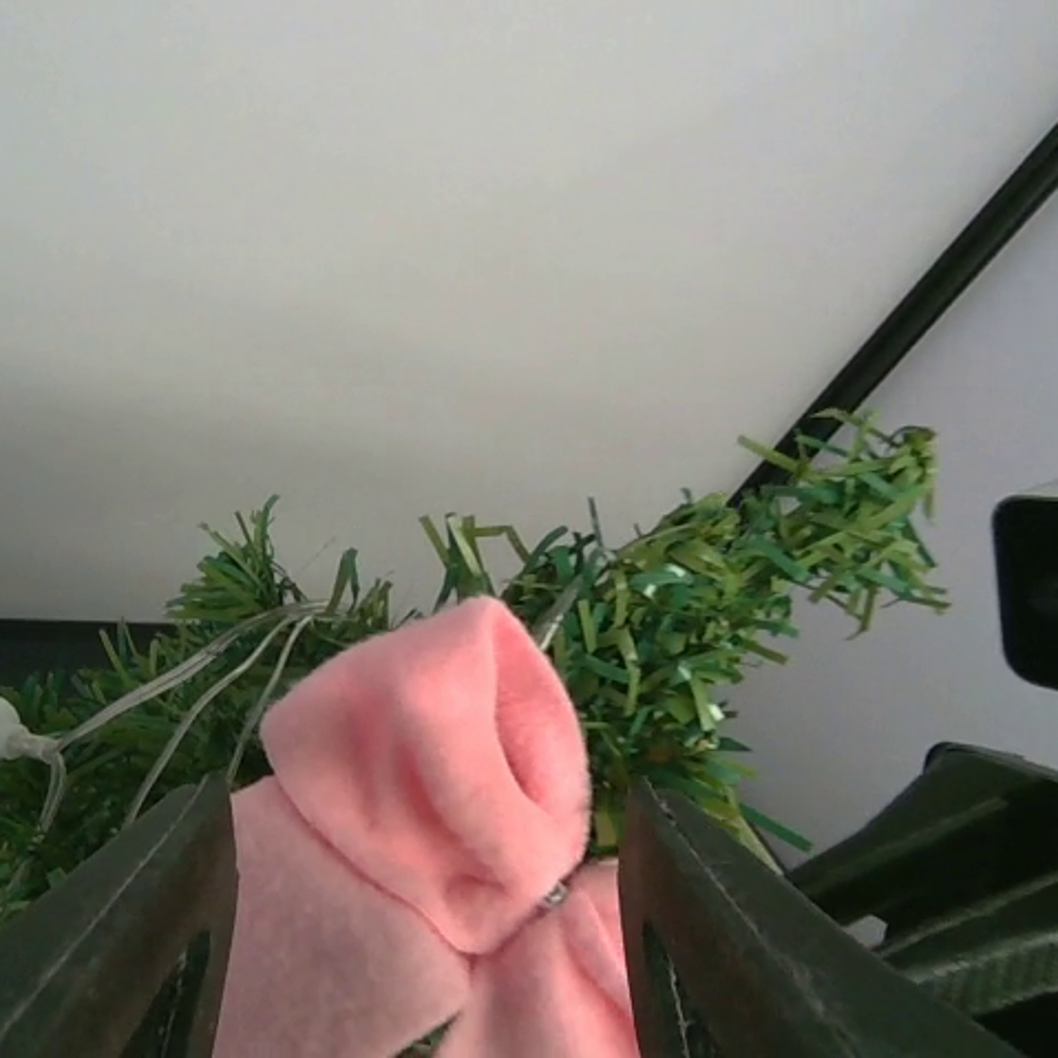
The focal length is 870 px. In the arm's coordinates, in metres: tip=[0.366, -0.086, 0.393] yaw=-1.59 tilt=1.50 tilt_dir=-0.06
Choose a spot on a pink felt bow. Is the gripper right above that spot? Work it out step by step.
Pink felt bow: pixel (409, 847)
Where the gripper would land: (308, 985)
Gap right in the picture ~ 0.008 m
Gap up in the picture ~ 0.017 m
Picture right, in the arm's axes = (cos(yaw), sin(yaw)) = (cos(-1.59), sin(-1.59)) = (-0.019, -1.000)
Picture up, in the arm's axes = (-sin(yaw), cos(yaw)) = (1.000, -0.019)
Move = gap right * picture right + gap up * picture up = 0.008 * (-0.019, -1.000) + 0.017 * (1.000, -0.019) = (0.017, -0.008) m
Goal = tip + move = (0.366, -0.086) + (0.017, -0.008) = (0.383, -0.094) m
Length of the move = sqrt(0.017**2 + (-0.008)**2) = 0.019 m
Lined up (within 0.02 m)? 0.019 < 0.02, so yes
